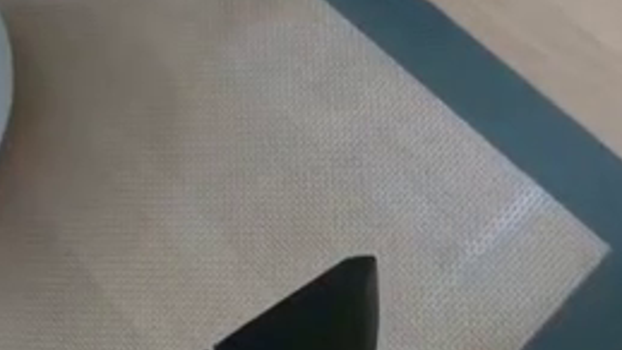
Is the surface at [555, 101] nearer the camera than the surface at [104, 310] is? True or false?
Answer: True
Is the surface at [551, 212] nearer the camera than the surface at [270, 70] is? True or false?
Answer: True
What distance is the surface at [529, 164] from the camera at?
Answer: Approx. 25.7 centimetres
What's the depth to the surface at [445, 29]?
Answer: Approx. 27.6 centimetres
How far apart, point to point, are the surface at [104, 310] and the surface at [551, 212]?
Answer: Approx. 16.7 centimetres
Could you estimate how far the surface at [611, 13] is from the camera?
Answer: Approx. 25.5 centimetres
